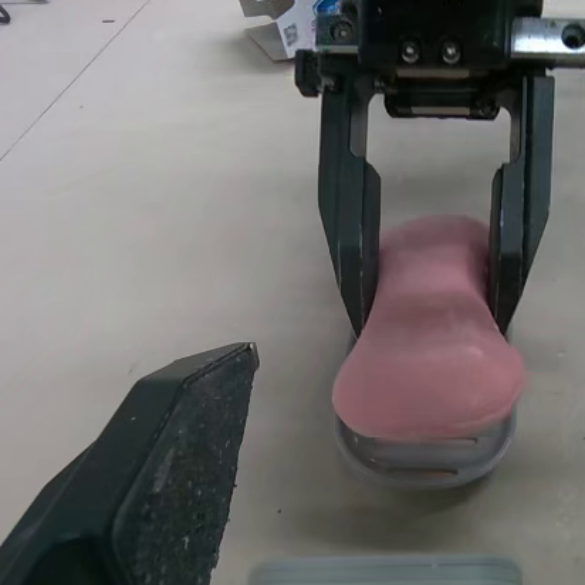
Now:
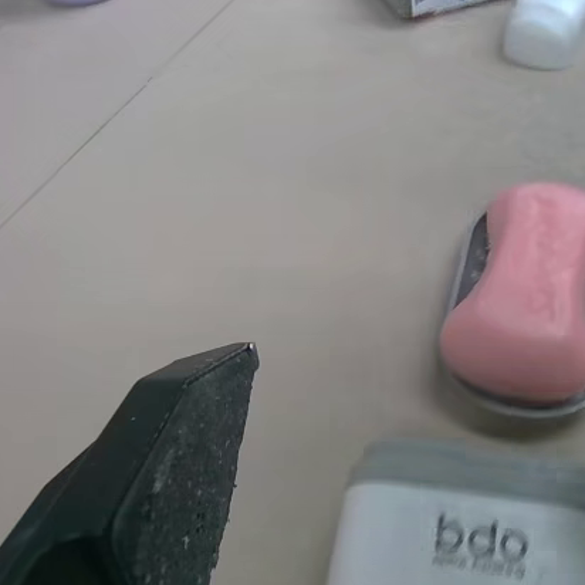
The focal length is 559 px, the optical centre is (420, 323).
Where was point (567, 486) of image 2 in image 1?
[473, 584]
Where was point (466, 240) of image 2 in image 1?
hidden
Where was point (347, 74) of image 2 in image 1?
[221, 126]
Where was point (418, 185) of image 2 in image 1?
[303, 239]
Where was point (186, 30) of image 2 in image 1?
[45, 94]
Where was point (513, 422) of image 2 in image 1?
[423, 495]
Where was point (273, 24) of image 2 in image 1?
[140, 80]
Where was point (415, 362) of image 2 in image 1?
[312, 442]
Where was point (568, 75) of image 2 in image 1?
hidden
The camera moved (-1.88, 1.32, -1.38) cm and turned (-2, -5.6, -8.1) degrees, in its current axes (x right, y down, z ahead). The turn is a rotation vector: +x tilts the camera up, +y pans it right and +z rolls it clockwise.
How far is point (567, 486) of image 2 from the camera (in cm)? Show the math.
In image 1: (473, 584)
Lens distortion: small
Corrected for the turn = (473, 584) rotated by (2, 5.6, 8.1) degrees = (491, 572)
Parallax in y = 572 - 486 = 86 px
Pixels from centre = 572 - 323 = 249 px
Depth = (focal length × move down - pixels from centre × move ahead) / parallax = (559 × 1.32 - 249 × (-1.38)) / 86 = (737.88 - (-343.62)) / 86 = 1081.5 / 86 = 12.6 cm
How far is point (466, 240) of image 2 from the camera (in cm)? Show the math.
In image 1: hidden, so can't triangulate
Depth by eye ≈ 21.7 cm
